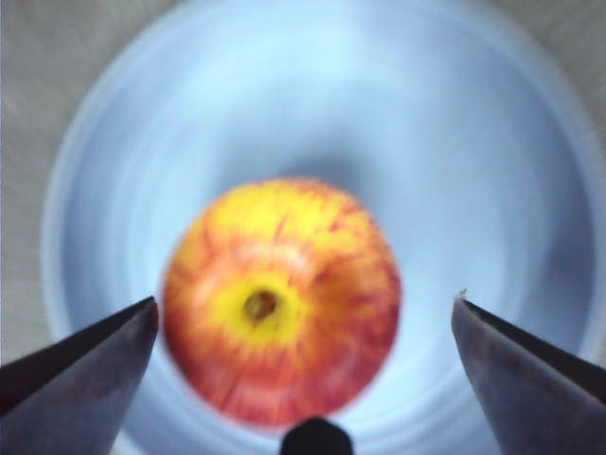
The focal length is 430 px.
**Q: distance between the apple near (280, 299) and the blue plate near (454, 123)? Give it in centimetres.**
It comes to 11.0 centimetres.

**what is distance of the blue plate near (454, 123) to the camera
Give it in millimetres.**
About 173 millimetres.

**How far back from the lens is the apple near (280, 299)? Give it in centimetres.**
11.0 centimetres.

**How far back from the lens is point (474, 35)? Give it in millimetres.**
Close to 172 millimetres.

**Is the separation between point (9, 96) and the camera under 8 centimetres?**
Nope.

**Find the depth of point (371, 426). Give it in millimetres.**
177 millimetres from the camera.

